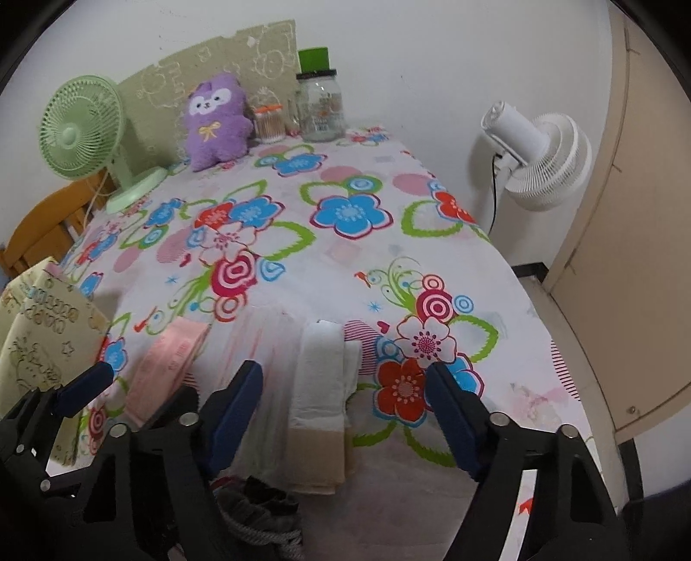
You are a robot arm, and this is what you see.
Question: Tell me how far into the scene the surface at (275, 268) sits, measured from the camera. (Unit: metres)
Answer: Depth: 0.214 m.

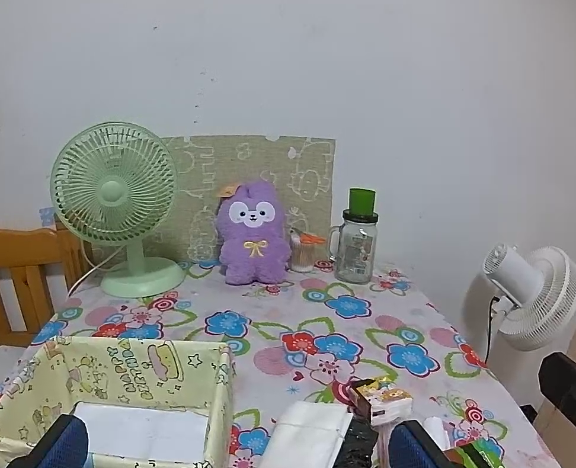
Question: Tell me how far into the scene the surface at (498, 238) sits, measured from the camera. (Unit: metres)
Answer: Depth: 0.928 m.

